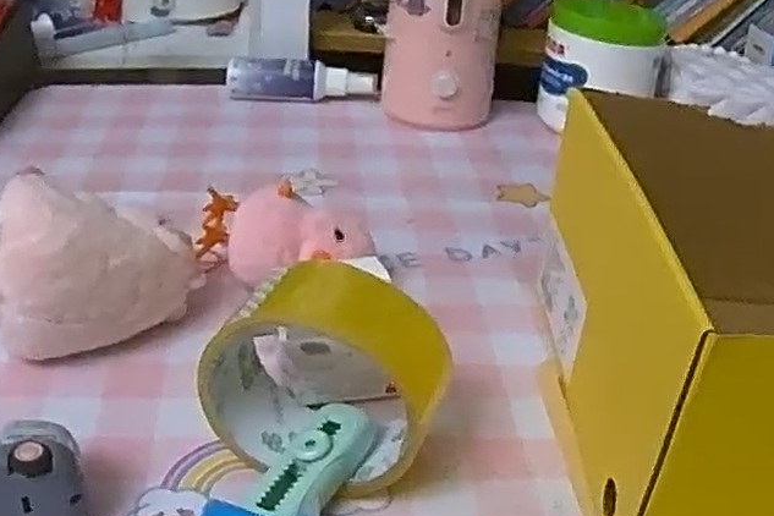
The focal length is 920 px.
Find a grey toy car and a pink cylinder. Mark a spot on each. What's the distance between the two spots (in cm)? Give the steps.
Grey toy car: at (4, 488), depth ≈ 30.6 cm
Pink cylinder: at (444, 17), depth ≈ 61.8 cm
Offset across the image ≈ 34.3 cm
Depth offset = 61.8 - 30.6 = 31.2 cm
Straight-line distance = √(offset across the image² + depth offset²) = √(34.3² + 31.2²) = 46.4 cm
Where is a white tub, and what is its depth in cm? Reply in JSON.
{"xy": [603, 48], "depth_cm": 62.8}
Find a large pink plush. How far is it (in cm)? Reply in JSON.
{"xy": [71, 274], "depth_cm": 37.9}
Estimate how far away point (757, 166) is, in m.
0.45
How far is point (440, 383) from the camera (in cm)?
34.5
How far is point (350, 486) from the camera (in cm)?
35.1
